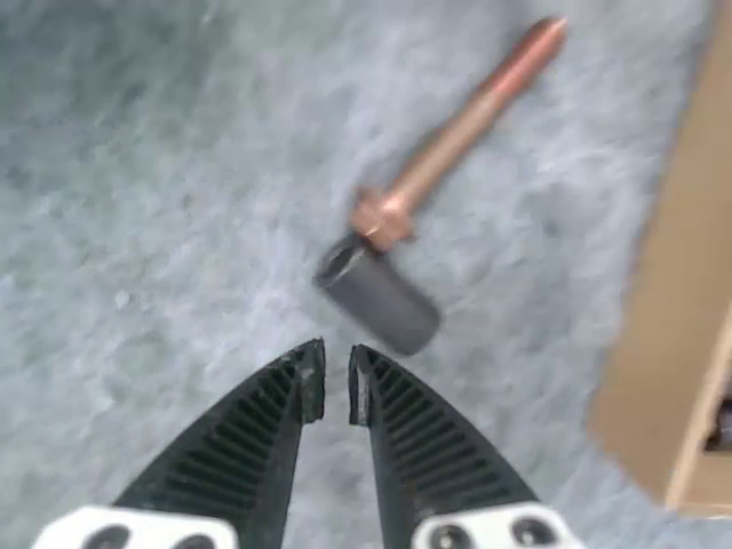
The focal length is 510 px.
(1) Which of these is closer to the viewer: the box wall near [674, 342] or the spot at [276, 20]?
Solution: The spot at [276, 20]
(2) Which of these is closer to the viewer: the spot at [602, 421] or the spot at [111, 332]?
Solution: The spot at [111, 332]
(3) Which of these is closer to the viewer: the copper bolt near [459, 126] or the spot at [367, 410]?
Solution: The spot at [367, 410]
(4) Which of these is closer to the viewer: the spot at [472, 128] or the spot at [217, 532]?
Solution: The spot at [217, 532]
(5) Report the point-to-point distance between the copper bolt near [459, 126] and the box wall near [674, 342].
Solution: Approximately 9.0 cm
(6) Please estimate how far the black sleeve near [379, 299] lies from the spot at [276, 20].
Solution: Approximately 7.8 cm
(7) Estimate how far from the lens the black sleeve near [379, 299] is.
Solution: Approximately 14.8 cm
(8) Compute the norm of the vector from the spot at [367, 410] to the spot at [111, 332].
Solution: Approximately 7.3 cm
